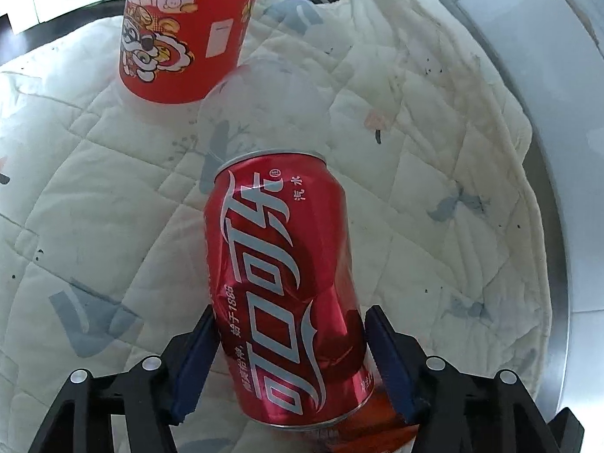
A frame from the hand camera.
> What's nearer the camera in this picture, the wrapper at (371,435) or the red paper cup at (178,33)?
red paper cup
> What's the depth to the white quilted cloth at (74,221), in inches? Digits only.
4.2
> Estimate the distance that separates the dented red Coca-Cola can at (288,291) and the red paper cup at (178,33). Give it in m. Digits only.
0.118
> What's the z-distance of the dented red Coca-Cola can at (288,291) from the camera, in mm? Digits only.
98
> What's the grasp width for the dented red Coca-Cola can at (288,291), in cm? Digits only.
6.0
